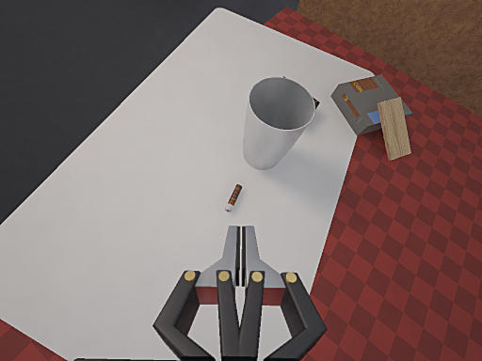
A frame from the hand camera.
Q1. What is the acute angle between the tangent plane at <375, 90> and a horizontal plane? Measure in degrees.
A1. 0

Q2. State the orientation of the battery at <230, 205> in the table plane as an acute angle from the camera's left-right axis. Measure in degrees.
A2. 66

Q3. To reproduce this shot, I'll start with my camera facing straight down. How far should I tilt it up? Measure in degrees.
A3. 23

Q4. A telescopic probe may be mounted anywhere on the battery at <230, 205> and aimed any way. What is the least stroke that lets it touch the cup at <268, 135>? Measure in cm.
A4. 4.0

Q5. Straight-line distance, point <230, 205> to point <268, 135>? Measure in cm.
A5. 12.0

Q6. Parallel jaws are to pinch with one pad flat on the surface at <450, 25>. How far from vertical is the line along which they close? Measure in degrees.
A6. 90

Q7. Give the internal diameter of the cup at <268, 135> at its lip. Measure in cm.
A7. 7.8

